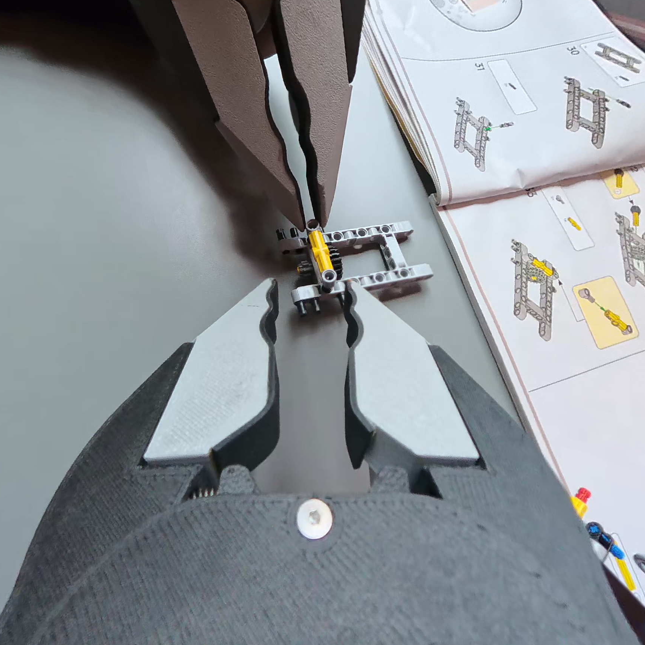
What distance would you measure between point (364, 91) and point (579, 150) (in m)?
0.155

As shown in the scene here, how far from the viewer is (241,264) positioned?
180mm

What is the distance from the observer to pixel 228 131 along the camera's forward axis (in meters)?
0.127

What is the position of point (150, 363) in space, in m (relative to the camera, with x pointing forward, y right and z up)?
(0.163, -0.095, -0.023)

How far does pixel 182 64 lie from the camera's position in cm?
11.2

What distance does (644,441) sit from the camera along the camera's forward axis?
18.7 centimetres

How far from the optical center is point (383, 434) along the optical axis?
0.069 m

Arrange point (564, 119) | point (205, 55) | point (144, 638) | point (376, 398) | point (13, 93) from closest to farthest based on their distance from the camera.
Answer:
point (144, 638), point (376, 398), point (205, 55), point (13, 93), point (564, 119)

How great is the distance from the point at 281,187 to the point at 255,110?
32mm

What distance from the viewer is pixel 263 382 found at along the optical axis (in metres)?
0.080

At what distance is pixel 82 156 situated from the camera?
0.180 m

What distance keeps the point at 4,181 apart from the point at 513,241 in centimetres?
32.2

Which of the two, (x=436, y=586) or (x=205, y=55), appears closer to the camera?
(x=436, y=586)

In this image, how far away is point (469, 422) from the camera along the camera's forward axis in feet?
0.240

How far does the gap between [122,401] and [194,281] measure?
0.075 m

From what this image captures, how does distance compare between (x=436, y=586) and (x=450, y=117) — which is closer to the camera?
(x=436, y=586)

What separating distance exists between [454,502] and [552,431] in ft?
0.545

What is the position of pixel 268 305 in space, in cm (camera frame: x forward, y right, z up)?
(11.3, -2.1, 0.7)

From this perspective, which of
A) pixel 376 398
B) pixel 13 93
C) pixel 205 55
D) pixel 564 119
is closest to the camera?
pixel 376 398

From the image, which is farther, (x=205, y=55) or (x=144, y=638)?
(x=205, y=55)

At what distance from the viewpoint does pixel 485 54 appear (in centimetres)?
23.2

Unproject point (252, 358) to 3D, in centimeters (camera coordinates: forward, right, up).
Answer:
(8.8, -2.1, -1.0)

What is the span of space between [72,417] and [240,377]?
13.3cm
